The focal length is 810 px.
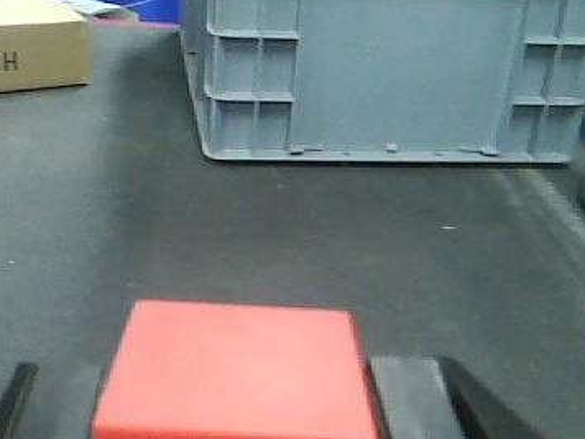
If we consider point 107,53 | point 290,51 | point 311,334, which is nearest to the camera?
point 311,334

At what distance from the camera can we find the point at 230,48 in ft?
2.543

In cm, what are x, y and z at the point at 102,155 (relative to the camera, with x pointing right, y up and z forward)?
(-19.6, 6.6, 82.9)

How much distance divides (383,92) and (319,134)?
0.075 meters

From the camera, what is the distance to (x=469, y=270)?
675 millimetres

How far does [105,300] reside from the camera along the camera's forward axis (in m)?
0.589

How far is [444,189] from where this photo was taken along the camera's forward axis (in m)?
0.811

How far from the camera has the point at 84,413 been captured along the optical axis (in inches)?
3.73

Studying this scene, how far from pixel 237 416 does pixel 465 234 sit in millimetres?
653

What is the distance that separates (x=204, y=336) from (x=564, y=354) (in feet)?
1.677

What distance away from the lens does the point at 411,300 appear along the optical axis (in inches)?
24.70

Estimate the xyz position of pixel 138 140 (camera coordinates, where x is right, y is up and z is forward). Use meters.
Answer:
(-0.167, 0.086, 0.873)

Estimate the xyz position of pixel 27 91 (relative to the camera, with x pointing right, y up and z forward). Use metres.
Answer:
(-0.330, 0.160, 0.988)

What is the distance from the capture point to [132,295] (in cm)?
59.9

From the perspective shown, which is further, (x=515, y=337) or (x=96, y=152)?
(x=96, y=152)

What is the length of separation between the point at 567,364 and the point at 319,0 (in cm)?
39.6

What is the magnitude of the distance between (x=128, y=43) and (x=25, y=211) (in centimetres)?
58.4

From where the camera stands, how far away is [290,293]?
24.37 inches

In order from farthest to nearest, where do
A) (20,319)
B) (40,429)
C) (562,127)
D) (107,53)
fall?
(107,53), (562,127), (20,319), (40,429)

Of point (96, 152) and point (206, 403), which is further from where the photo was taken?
point (96, 152)

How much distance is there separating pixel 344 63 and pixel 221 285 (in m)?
0.291

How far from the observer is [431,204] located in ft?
2.556

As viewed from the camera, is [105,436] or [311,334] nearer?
[105,436]
